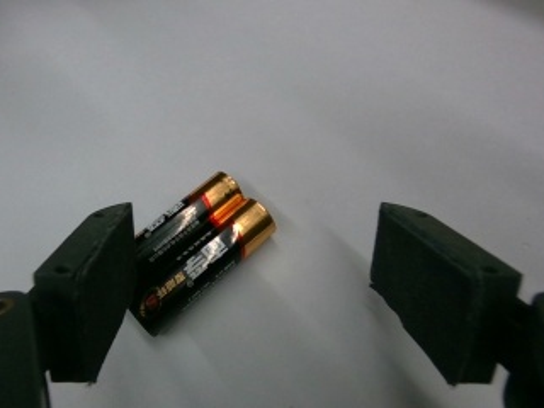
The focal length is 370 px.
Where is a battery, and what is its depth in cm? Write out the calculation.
Pixel: (165, 296)
Edges: (137, 320), (265, 211)
Span in the image = √((265 - 137)² + (320 - 211)²) = 168 px
Physical span ≈ 4.8 cm
Distance = focal length · physical span / span in the image = 370 · 4.8 / 168 = 10.6 cm
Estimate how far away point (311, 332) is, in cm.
10.3
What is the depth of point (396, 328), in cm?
10.1
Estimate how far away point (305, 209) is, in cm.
12.3
